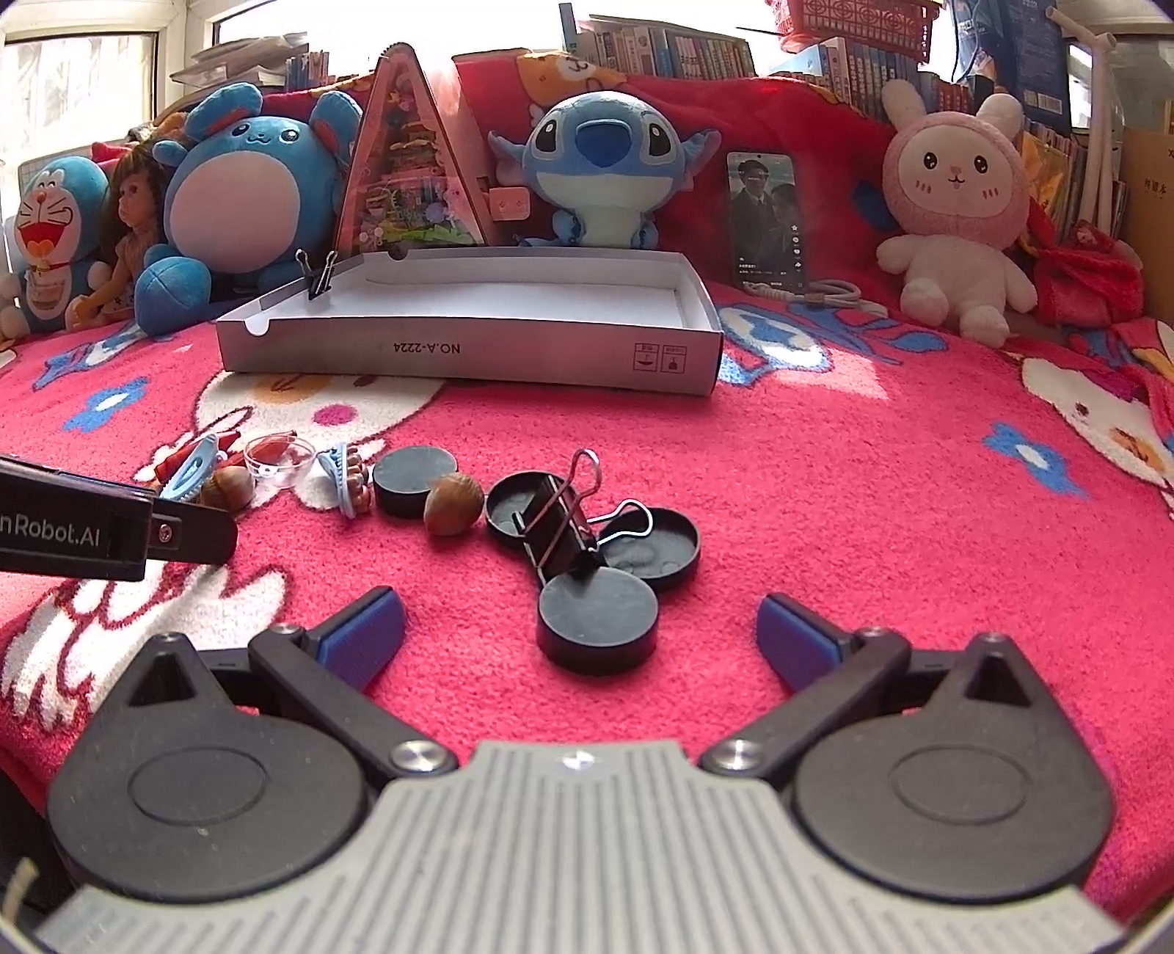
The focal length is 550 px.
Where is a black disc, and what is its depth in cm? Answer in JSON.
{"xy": [596, 621], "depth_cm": 13.7}
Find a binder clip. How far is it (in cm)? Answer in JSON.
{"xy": [315, 279], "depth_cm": 38.1}
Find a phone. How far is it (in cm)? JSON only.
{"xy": [764, 194], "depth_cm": 48.9}
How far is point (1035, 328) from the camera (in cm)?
39.8
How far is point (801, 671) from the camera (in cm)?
10.4
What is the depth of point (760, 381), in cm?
29.4
